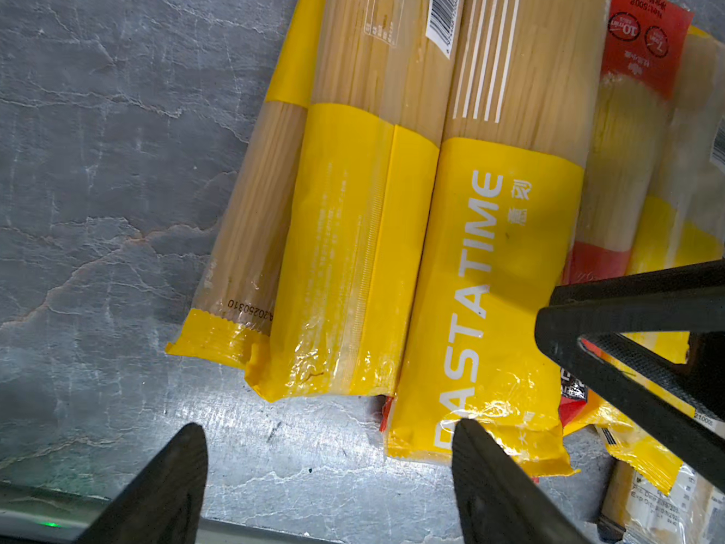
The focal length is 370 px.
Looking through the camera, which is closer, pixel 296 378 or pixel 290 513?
pixel 296 378

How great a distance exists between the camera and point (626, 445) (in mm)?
257

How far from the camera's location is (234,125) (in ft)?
0.646

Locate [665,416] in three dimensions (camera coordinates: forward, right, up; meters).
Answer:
(0.124, 0.092, -0.041)

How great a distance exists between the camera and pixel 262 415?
204 mm

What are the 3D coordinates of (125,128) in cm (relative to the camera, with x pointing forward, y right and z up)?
(17.9, -12.7, 7.1)

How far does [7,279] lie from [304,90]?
0.171 m

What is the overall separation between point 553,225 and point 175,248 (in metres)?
0.199

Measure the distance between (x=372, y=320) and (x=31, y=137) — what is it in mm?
192

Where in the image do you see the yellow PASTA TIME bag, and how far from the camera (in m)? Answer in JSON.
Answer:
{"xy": [488, 270], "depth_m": 0.190}

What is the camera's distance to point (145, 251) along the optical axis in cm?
18.3

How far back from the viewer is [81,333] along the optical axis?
0.175 meters

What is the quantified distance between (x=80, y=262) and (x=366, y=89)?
0.164m

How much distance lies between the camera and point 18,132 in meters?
0.163

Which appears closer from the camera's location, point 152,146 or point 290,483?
point 152,146

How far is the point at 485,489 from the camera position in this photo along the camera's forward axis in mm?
84

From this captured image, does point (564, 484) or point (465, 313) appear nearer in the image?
point (465, 313)

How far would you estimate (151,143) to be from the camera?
0.601 ft
